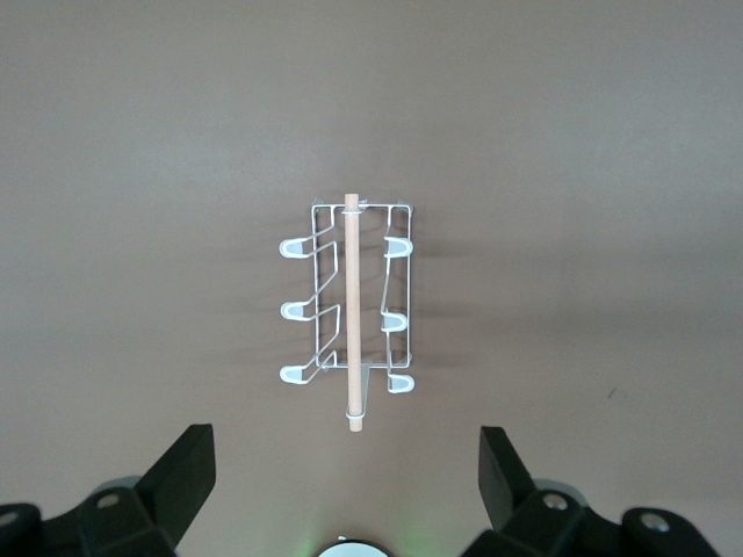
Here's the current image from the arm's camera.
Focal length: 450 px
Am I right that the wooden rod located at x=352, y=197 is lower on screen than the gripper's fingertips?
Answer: No.
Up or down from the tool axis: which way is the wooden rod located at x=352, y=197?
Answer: Up.
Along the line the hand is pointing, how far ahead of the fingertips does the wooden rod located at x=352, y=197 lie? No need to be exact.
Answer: Approximately 28 centimeters.
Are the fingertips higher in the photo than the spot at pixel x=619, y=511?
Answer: Yes.
